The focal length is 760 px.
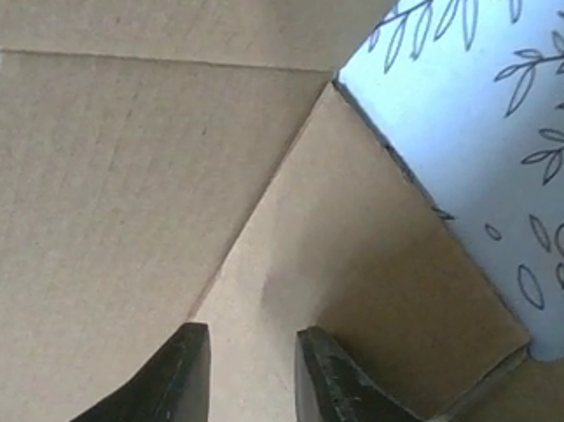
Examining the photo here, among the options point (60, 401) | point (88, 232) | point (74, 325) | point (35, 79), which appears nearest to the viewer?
point (35, 79)

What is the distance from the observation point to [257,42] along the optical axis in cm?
12.9

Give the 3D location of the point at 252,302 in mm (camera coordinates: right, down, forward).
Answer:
(-7, 21, 173)

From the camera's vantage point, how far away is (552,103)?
108 millimetres

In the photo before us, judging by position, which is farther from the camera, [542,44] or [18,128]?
[18,128]

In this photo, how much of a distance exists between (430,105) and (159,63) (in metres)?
0.04

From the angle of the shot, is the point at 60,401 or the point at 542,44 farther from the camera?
the point at 60,401

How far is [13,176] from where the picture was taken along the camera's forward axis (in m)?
0.14

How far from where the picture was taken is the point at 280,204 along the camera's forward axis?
16.0 centimetres

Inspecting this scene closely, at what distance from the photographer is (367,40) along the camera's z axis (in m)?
0.13

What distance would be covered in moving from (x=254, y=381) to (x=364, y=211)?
5.8cm

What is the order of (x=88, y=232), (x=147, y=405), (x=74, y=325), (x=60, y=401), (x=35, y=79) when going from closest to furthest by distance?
(x=147, y=405) < (x=35, y=79) < (x=88, y=232) < (x=74, y=325) < (x=60, y=401)

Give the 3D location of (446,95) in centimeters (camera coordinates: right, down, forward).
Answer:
(2.6, -1.8, 12.2)

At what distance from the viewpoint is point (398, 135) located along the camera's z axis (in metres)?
0.13

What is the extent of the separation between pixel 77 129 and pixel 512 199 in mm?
76

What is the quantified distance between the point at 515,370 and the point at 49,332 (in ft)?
0.40

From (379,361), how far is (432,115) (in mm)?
48

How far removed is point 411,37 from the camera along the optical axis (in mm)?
125

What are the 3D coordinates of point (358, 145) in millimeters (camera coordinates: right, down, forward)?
(14, -12, 138)

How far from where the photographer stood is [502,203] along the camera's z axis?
0.384ft

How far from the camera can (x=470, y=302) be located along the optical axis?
0.12 m

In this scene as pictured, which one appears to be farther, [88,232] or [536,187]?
[88,232]
